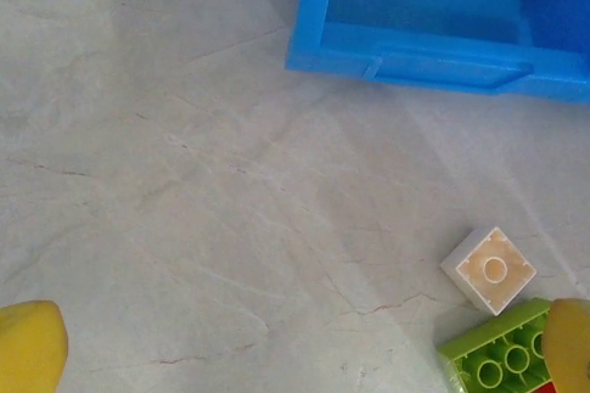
[request] If this photo were printed as a transparency, would the green lego at <494, 366> appear on the right or left when viewed face-down?
[reply] Left
[request] Measuring the gap starting at the green lego at <494, 366> and ending at the gripper, which direction would the ruler point, from the camera's view, right or left?
[reply] Left
[request] Should the operator aim the camera further right or left to push the small cream brick at <485, 265> out of the frame sooner?
[reply] Left
[request] Relative to the small cream brick at <485, 265>, is steering to the right a move away from or toward it?
[reply] Toward
